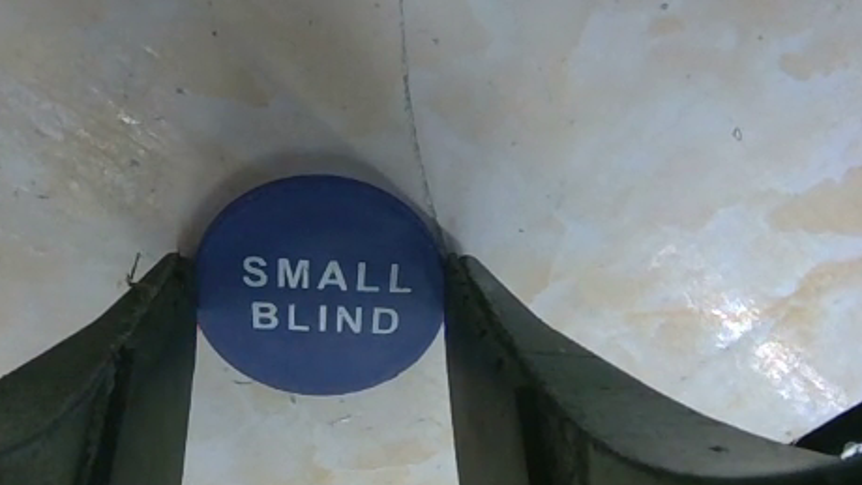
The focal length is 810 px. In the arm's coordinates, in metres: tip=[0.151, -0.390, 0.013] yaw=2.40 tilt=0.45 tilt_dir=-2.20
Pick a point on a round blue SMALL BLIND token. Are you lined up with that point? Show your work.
Round blue SMALL BLIND token: at (317, 248)
Going straight down, the gripper lands at: (322, 277)
Error right in the picture ≈ -0.001 m
Error up in the picture ≈ 0.009 m
Picture right, in the arm's axes = (cos(yaw), sin(yaw)) = (cos(2.40), sin(2.40)) = (-0.737, 0.675)
Picture up, in the arm's axes = (-sin(yaw), cos(yaw)) = (-0.675, -0.737)
Move = error right × picture right + error up × picture up = -0.001 × (-0.737, 0.675) + 0.009 × (-0.675, -0.737) = (-0.005, -0.007) m
New position = tip + move = (0.151, -0.390) + (-0.005, -0.007) = (0.146, -0.397) m
Distance to move = √((-0.005)² + (-0.007)²) = 0.009 m
Lined up (within 0.02 m)? 0.009 < 0.02, so yes
